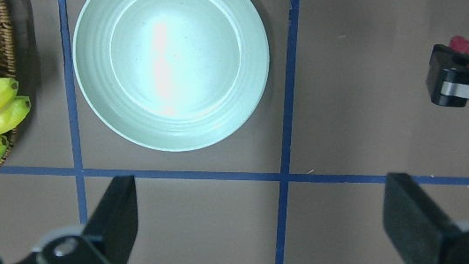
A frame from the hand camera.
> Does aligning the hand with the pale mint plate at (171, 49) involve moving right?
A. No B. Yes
A.
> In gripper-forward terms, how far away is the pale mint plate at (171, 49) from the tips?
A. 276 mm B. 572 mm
A.
